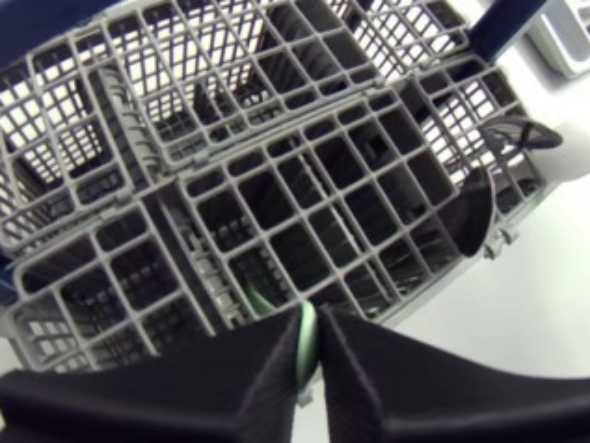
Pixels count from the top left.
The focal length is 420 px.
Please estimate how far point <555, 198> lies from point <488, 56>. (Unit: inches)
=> 8.6 inches
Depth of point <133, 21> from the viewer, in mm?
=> 143 millimetres
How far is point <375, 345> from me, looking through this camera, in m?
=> 0.074 metres
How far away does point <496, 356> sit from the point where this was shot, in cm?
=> 26.9 centimetres
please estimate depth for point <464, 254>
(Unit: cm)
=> 14.5 centimetres
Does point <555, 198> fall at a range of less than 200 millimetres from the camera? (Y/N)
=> N
